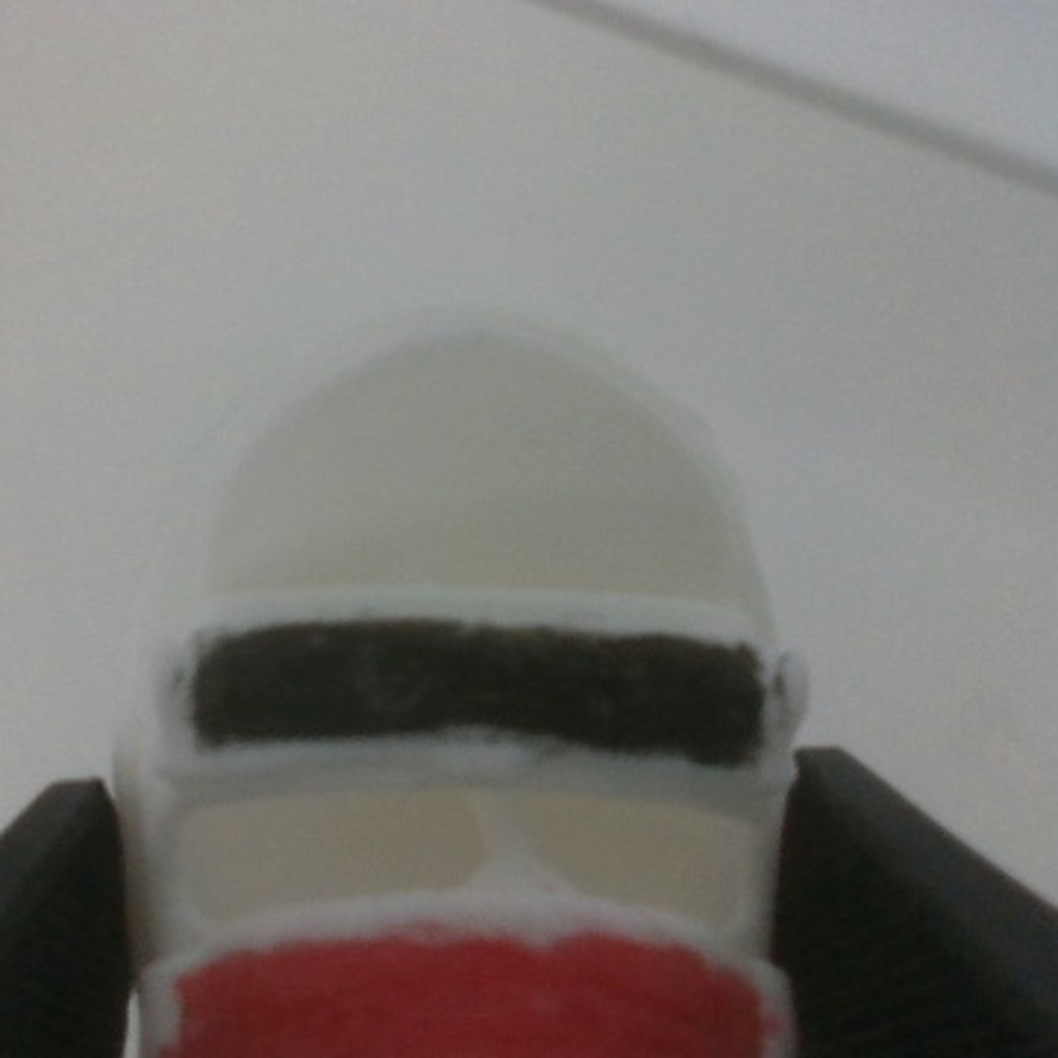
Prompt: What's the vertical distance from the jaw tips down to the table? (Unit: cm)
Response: 17.1

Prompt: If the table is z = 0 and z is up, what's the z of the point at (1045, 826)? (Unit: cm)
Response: 0.0

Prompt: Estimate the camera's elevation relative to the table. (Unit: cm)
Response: 29.3

